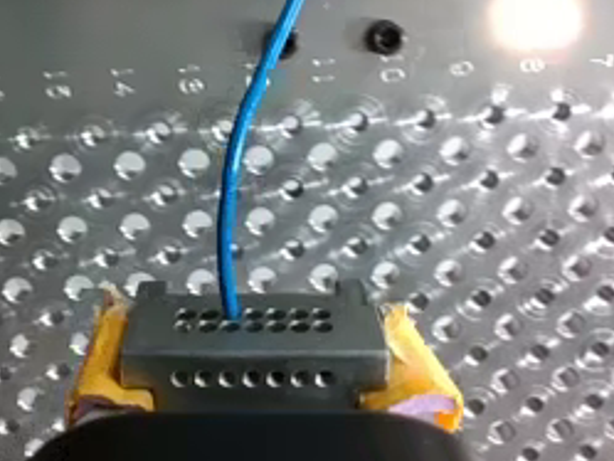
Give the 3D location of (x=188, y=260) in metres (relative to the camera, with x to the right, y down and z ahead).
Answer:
(-0.038, 0.010, 0.236)

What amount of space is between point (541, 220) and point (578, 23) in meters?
0.06

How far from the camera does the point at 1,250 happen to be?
0.754 ft

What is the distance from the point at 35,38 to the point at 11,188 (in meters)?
0.05

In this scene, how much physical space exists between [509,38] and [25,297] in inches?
6.67

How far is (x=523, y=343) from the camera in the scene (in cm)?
25.5

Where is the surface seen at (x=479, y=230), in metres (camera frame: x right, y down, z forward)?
(0.054, 0.000, 0.241)

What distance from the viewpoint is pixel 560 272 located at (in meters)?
0.25

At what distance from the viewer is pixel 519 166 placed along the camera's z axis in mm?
235

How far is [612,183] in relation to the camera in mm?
239

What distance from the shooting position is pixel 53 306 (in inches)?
9.35

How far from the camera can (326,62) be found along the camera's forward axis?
220mm

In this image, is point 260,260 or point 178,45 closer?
point 178,45

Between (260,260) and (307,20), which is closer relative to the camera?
(307,20)

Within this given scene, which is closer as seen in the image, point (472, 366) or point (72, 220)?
point (72, 220)

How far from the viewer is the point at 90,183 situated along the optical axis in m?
0.23

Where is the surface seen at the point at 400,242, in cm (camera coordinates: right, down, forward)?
(3.0, 0.4, 24.0)

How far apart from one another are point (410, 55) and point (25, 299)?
14.3cm

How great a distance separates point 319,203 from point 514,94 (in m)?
0.07

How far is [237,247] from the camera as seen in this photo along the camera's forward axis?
0.776 feet

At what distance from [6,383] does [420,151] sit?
6.17 inches
